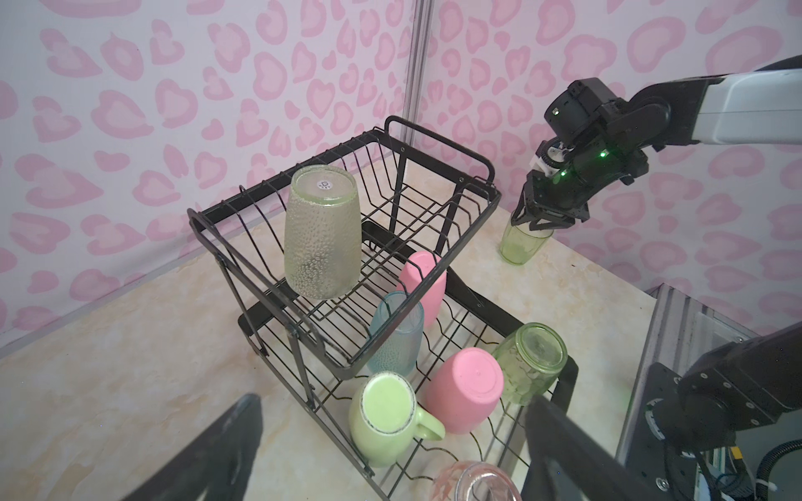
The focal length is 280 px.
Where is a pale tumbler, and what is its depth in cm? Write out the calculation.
Position in the image: (324, 226)
Endpoints: (285, 232), (361, 232)
Apparent size = 361 - 285 = 76 px
Real size ≈ 6.5 cm
Depth = focal length × real size / apparent size = 280 × 6.5 / 76 = 23.9 cm
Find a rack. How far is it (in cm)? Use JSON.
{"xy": [313, 341], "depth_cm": 19.8}
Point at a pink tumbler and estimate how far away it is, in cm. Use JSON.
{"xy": [466, 387], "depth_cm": 30.5}
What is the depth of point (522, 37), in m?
0.58
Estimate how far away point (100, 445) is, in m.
0.35
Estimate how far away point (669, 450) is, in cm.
38.8
